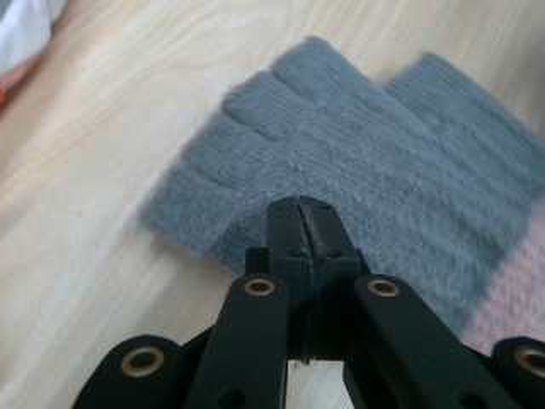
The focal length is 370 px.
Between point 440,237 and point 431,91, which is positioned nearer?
point 440,237

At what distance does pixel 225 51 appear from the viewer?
158mm

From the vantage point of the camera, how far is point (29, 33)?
0.406 ft

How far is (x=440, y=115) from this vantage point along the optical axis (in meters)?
0.152

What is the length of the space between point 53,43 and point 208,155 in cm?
8.5

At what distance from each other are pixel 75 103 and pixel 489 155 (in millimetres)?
161

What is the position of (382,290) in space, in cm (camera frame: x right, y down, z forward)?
(2.1, 1.7, 7.2)

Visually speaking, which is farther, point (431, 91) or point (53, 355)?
point (431, 91)

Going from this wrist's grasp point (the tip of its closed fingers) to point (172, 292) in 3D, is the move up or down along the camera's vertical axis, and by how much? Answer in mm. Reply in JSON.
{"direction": "down", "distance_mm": 21}

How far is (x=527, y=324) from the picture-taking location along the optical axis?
0.371 ft

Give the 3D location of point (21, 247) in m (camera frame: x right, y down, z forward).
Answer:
(-0.081, 0.014, 0.117)

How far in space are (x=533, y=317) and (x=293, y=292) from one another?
8.7 centimetres

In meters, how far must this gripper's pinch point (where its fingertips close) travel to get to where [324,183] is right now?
0.022

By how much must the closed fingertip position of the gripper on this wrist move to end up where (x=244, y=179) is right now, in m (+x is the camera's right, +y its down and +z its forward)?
(-0.017, -0.016, 0.008)

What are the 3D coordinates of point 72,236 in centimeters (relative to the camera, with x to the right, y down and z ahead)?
(-6.6, 1.0, 12.1)

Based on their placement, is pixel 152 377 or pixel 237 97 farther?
pixel 237 97

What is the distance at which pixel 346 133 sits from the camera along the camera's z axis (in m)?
0.137

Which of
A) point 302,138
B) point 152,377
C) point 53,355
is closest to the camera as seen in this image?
point 152,377

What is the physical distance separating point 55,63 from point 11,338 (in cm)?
10.2

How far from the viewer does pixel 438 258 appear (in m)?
0.119

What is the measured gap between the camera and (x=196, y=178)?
0.120 meters

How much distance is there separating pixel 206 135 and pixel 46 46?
77 mm

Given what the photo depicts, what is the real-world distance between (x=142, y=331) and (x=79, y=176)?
0.058m

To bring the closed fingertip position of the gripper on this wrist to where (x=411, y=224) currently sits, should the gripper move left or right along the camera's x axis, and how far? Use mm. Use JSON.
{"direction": "right", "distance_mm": 38}

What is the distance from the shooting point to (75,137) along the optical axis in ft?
0.438

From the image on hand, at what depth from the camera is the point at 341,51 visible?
167mm

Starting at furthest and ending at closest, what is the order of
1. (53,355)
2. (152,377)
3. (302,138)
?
1. (302,138)
2. (53,355)
3. (152,377)
